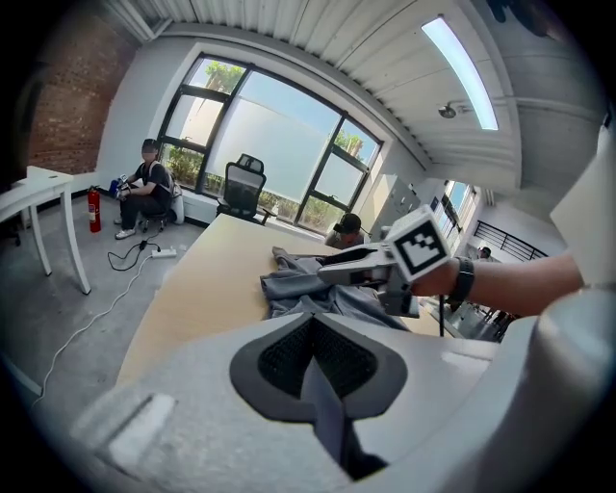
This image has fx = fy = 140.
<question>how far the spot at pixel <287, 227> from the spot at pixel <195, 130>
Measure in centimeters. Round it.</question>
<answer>around 204cm</answer>
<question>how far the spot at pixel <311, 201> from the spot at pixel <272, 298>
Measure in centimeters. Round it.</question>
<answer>around 230cm</answer>
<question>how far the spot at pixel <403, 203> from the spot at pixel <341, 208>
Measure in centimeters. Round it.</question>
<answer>around 109cm</answer>
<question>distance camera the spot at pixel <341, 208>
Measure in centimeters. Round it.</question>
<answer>around 263cm</answer>
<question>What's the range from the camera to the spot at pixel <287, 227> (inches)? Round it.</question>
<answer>around 87in</answer>
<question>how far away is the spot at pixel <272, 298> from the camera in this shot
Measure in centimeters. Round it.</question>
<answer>around 28cm</answer>
